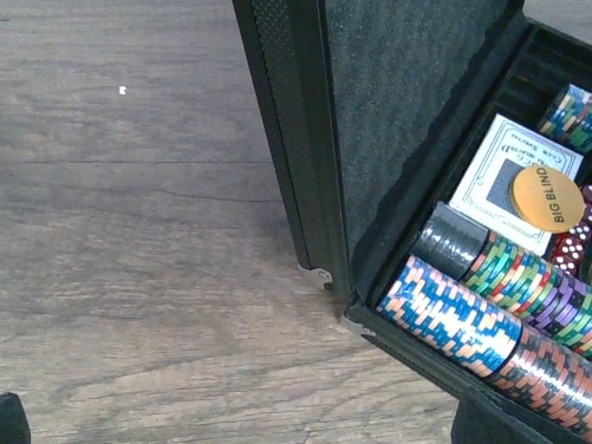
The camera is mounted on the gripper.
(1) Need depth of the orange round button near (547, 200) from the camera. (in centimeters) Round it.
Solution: 29
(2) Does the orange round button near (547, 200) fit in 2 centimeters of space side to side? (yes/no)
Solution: no
